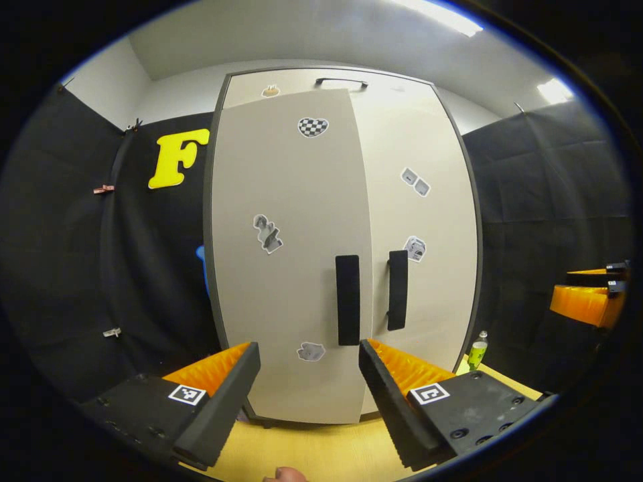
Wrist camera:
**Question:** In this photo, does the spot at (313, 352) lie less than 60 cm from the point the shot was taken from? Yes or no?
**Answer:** Yes.

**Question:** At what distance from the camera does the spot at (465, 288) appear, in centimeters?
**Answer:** 32.7 cm.

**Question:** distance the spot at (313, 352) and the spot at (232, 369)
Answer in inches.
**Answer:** 8.7 in.

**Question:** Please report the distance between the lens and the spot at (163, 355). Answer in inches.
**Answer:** 26.0 in.

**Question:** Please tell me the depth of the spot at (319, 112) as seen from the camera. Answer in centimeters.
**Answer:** 27.8 cm.

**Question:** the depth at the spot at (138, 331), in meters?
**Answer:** 0.614 m.

